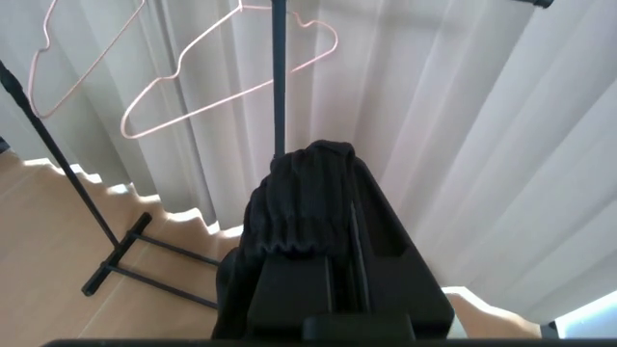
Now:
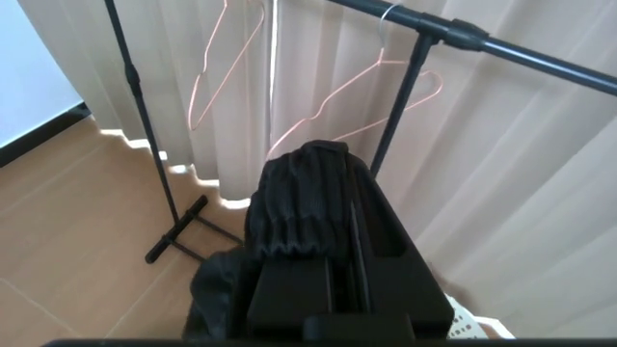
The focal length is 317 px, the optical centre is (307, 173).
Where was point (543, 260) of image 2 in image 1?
[489, 216]
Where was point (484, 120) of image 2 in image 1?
[397, 74]
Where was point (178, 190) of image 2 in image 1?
[117, 210]
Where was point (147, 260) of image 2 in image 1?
[85, 292]
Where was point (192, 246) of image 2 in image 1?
[137, 268]
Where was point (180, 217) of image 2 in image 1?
[120, 240]
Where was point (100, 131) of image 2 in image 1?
[24, 163]
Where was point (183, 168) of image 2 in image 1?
[123, 187]
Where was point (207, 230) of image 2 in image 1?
[154, 249]
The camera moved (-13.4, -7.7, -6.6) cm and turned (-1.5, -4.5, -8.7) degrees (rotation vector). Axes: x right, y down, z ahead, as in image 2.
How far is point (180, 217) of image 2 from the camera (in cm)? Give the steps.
In image 1: (120, 240)
Lens distortion: small
Without the rotation = (120, 240) rotated by (1.5, 4.5, 8.7) degrees = (146, 203)
Disparity in x = 146 − 180 = -34 px
Pixels from centre = 146 − 307 = -161 px
Depth = (focal length × move right − pixels from centre × move ahead) / disparity = (317 × (-13.4) − (-161) × (-6.6)) / (-34) = (-4247.8 − 1062.6) / (-34) = -5310.4 / (-34) = 156.2 cm
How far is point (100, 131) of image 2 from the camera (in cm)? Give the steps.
In image 1: (24, 163)
Lens distortion: small
Without the rotation = (24, 163) rotated by (1.5, 4.5, 8.7) degrees = (70, 117)
Disparity in x = 70 − 100 = -30 px
Pixels from centre = 70 − 307 = -237 px
Depth = (focal length × move right − pixels from centre × move ahead) / disparity = (317 × (-13.4) − (-237) × (-6.6)) / (-30) = (-4247.8 − 1564.2) / (-30) = -5812 / (-30) = 193.7 cm
